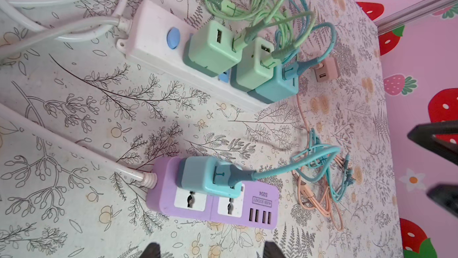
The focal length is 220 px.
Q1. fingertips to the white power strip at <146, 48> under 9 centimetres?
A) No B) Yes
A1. A) No

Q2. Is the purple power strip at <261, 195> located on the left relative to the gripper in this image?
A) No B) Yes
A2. A) No

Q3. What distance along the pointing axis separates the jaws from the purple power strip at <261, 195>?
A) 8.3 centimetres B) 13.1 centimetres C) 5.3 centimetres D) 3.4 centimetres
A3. B) 13.1 centimetres

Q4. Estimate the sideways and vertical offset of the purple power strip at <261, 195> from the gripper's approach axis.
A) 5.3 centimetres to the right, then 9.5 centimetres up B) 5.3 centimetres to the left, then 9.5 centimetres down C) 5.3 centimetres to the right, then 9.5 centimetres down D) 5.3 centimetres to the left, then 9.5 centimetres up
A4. C) 5.3 centimetres to the right, then 9.5 centimetres down

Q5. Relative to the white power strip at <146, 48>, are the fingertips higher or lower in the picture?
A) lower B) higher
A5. A) lower

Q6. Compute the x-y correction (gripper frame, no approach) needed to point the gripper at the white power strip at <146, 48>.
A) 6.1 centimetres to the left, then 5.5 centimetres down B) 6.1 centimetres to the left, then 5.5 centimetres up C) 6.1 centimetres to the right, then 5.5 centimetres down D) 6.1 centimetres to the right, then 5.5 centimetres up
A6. B) 6.1 centimetres to the left, then 5.5 centimetres up

